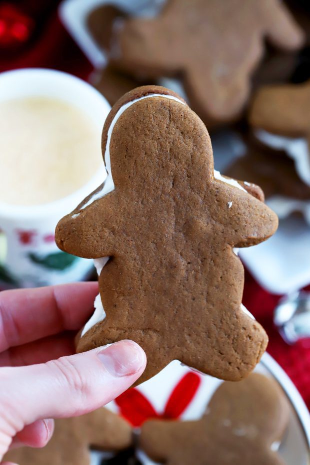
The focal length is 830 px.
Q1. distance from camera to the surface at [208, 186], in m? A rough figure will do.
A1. 0.27 meters

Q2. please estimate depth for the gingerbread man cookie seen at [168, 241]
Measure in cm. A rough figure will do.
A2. 27 centimeters

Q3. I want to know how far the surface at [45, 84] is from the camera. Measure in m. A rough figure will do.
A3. 0.38 meters

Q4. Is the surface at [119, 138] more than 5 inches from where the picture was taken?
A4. yes

